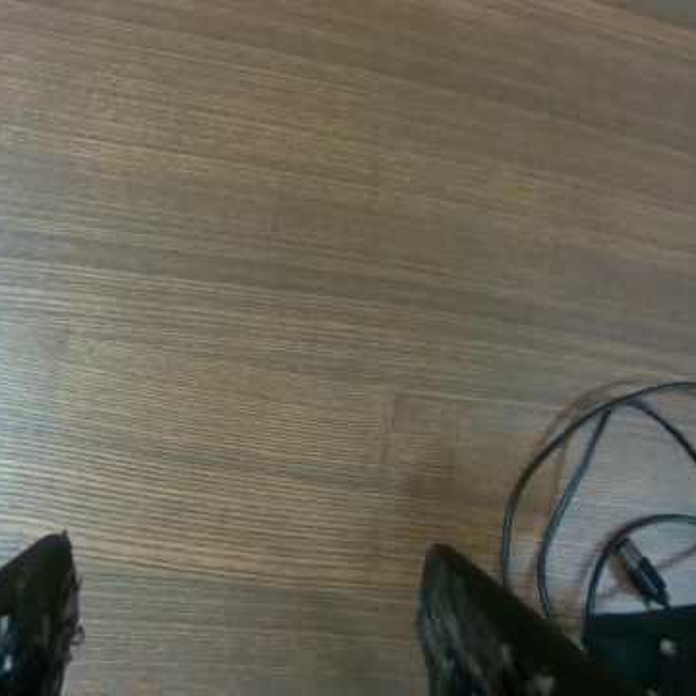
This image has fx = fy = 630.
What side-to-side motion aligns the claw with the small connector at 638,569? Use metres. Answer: Right 0.201 metres.
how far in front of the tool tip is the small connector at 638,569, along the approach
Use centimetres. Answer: 17.2 centimetres.
